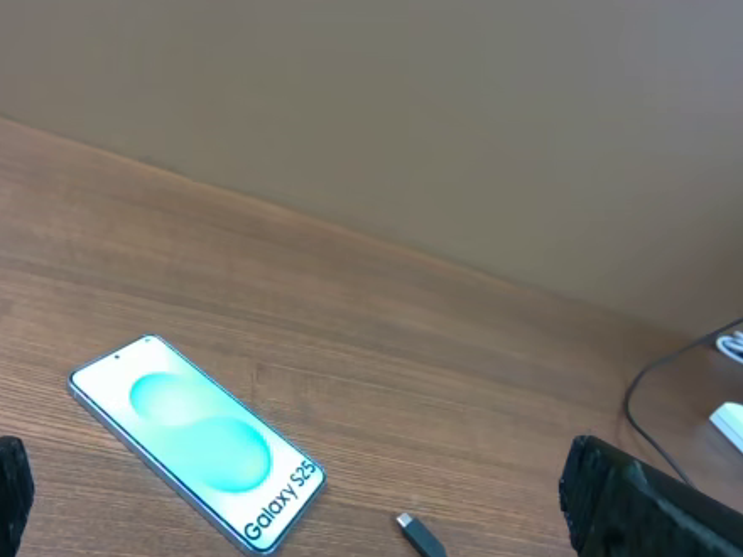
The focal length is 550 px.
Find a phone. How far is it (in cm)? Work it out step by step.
Location: (230, 465)
Opposite edges: (108, 355), (295, 521)
Size in pixels = sqrt((295 - 108)**2 + (521 - 355)**2) = 250 px
Real size ~ 14.7 cm
Distance = focal length * real size / size in pixels = 550 * 14.7 / 250 = 32.3 cm
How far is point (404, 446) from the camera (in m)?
0.372
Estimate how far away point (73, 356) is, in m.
0.329
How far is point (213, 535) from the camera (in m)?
0.267
